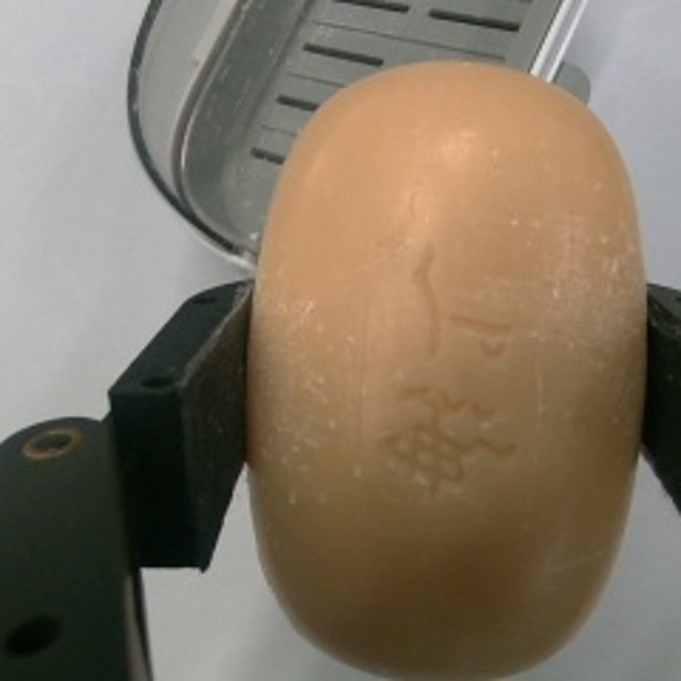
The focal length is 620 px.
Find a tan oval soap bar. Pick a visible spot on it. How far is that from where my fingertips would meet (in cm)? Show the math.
Where the fingertips would meet: pixel (427, 314), depth: about 10.8 cm
Tan oval soap bar: pixel (446, 324), depth: about 7.9 cm
Ahead = object depth - fingertip depth = 7.9 - 10.8 = -2.9 cm
Right of the fingertips: about 0.1 cm
Down from the fingertips: about 0.3 cm
Total distance = sqrt(ahead^2 + right^2 + down^2) = sqrt((-2.9)^2 + 0.1^2 + 0.3^2) = 2.9 cm
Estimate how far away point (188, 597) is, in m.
0.177
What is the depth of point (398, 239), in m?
0.080
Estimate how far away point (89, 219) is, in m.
0.190
